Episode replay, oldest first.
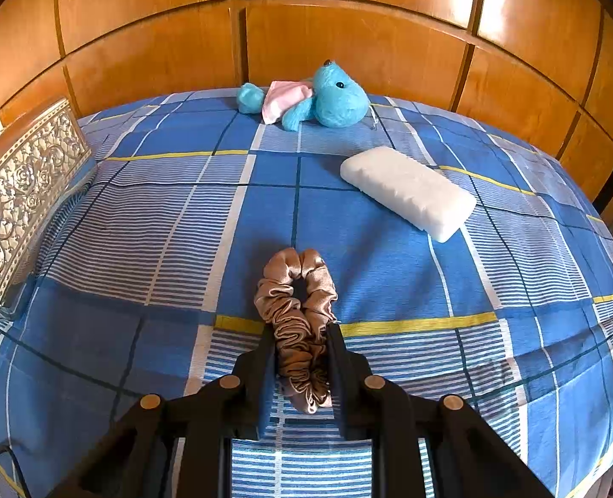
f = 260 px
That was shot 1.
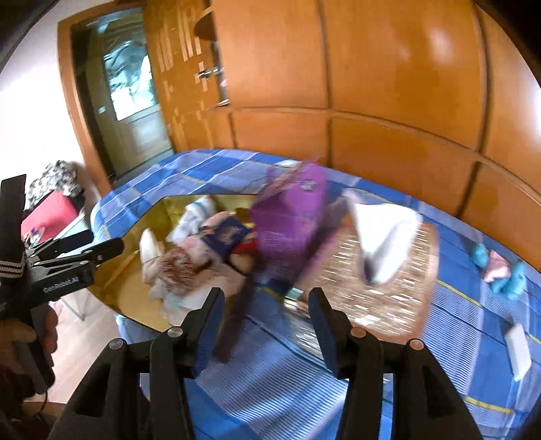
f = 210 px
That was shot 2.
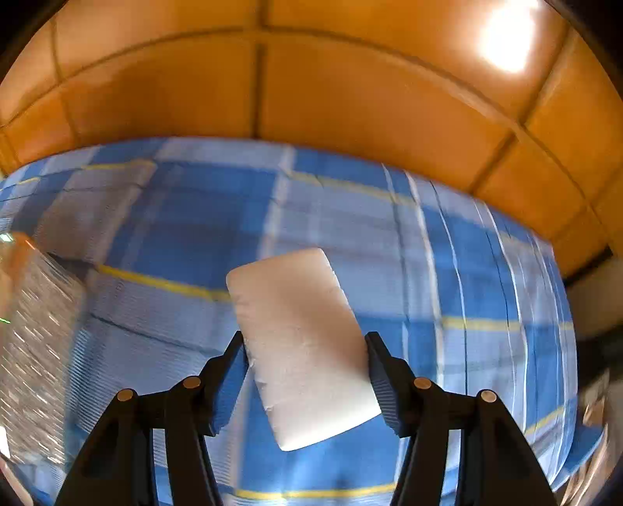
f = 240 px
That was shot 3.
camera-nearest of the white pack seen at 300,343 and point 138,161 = The white pack seen at 300,343.
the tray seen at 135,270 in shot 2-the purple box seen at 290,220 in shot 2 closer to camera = The purple box.
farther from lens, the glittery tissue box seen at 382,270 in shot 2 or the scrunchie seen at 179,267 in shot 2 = The scrunchie.
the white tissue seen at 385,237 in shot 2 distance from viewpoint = 0.164 m.
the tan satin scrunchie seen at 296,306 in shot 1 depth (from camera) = 0.114 m.
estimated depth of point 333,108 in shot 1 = 0.230 m.
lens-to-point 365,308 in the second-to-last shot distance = 0.136 m.
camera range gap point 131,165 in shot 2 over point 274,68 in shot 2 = 2.376 m.
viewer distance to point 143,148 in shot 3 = 0.257 m.
